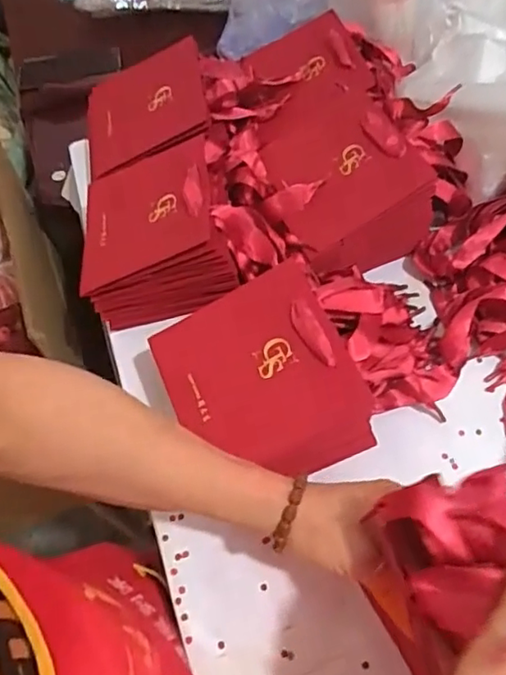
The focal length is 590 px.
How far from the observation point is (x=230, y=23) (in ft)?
2.44

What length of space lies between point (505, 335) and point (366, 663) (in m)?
0.28

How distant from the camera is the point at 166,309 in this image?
579 mm

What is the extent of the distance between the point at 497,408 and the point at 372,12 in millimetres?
474

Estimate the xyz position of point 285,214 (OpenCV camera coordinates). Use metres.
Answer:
(0.032, -0.118, 0.550)

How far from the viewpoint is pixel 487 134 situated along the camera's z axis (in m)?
0.54

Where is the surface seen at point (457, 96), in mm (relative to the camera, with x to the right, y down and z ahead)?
(192, -227, 518)

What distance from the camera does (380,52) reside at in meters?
0.67

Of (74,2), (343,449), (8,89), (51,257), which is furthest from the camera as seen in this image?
(8,89)

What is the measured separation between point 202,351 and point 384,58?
0.45 m

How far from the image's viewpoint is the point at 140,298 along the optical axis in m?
0.56

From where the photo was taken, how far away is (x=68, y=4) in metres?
1.08

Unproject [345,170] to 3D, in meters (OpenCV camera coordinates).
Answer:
(0.090, -0.162, 0.549)

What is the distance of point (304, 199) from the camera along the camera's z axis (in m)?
0.54

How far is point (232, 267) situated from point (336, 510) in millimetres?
252

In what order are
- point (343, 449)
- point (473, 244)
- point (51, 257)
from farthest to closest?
point (51, 257)
point (473, 244)
point (343, 449)

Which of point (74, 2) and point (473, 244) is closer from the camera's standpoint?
point (473, 244)

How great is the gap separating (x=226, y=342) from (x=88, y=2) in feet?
2.85

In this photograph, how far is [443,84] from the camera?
1.744 ft

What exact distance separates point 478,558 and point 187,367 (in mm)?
267

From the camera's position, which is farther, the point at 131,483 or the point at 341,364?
the point at 341,364

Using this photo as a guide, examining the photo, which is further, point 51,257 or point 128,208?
point 51,257

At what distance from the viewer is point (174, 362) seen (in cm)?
48.3
